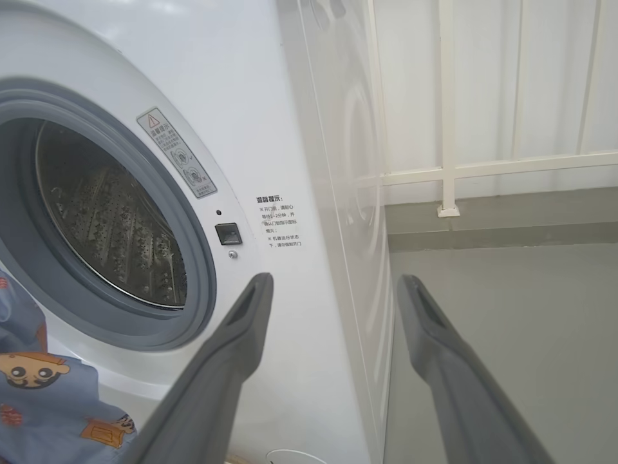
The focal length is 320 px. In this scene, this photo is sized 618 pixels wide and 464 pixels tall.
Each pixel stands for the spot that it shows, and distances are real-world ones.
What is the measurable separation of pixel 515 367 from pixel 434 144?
0.761m

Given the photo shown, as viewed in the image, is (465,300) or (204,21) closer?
(204,21)

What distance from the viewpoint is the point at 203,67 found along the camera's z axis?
0.231 metres

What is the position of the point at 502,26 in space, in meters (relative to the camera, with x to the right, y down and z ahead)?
(0.553, -0.586, 0.900)

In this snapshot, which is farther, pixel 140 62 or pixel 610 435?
pixel 610 435

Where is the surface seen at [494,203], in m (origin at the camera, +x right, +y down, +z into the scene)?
(0.689, -0.104, 1.140)

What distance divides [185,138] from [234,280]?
0.469 ft

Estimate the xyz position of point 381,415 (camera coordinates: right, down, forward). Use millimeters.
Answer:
(122, 310, 503)

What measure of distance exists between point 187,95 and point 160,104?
0.045m

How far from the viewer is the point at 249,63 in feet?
0.723

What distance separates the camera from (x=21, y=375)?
9.72 inches

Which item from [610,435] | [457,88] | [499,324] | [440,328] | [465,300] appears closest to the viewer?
[440,328]

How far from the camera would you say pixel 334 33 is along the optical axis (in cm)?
31.4

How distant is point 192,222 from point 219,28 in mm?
168

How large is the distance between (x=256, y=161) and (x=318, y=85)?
0.262ft

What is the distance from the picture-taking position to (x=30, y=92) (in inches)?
12.11

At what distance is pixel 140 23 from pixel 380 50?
944mm

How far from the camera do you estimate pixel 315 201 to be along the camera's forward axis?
0.823ft

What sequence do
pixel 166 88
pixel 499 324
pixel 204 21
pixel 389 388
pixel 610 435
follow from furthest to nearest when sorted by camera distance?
pixel 499 324 > pixel 389 388 > pixel 610 435 > pixel 166 88 > pixel 204 21

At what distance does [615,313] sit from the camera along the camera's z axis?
0.655m

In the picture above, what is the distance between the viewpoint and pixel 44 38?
278 millimetres

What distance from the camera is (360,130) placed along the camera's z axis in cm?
43.5

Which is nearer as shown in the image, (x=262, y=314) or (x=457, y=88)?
(x=262, y=314)
